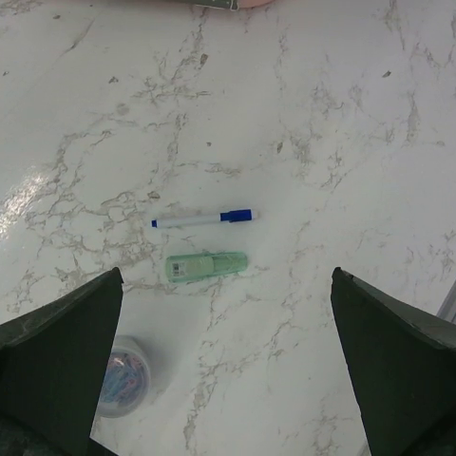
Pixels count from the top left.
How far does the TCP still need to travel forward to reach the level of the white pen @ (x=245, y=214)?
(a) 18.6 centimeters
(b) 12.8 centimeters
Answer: (a)
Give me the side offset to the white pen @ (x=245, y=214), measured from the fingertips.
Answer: Right 2.0 centimeters
